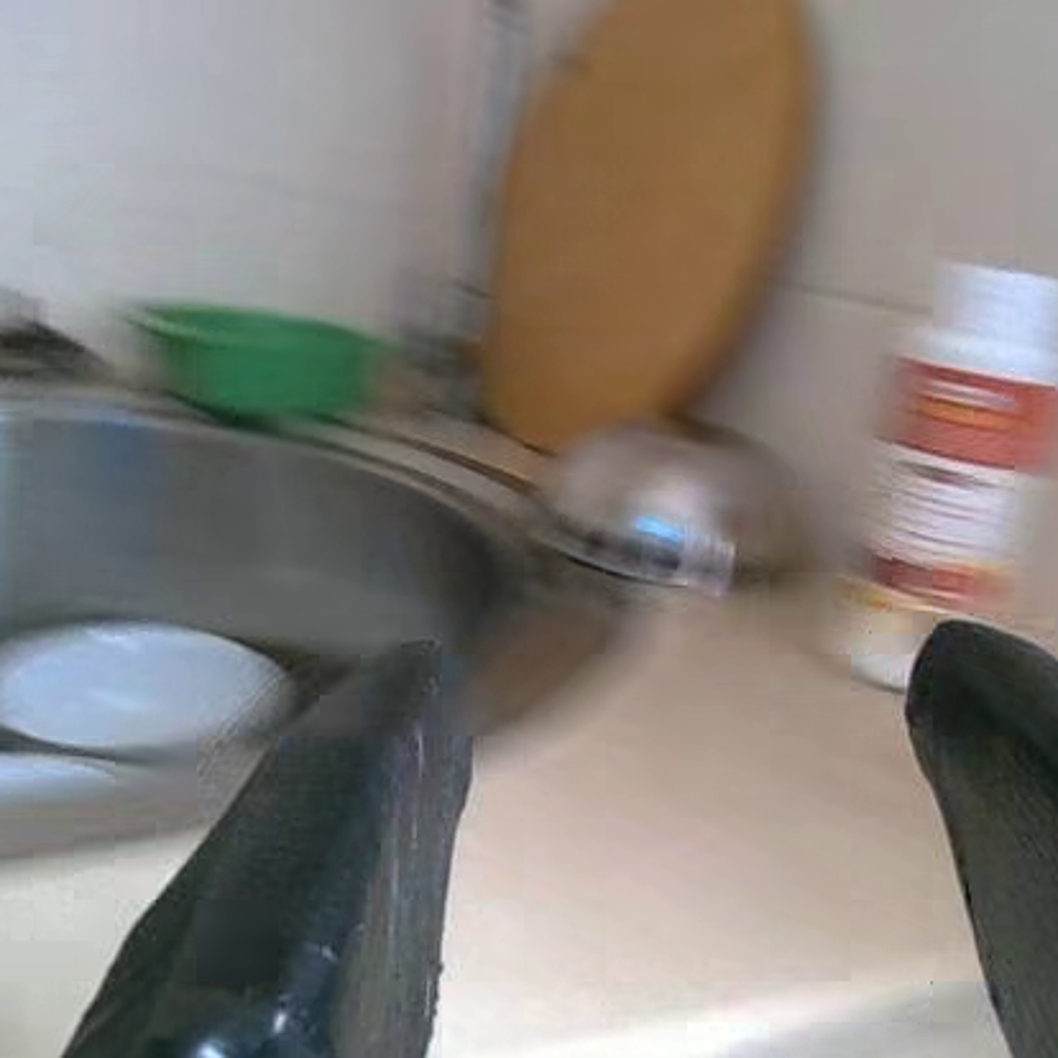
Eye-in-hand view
What's the grasp width for the shiny steel bowl seen at (660,504)? Give it in m. Reply in plain English.
It's about 0.112 m across.
please estimate depth for the shiny steel bowl seen at (660,504)
Give it in m. Reply in plain English.
0.427 m.
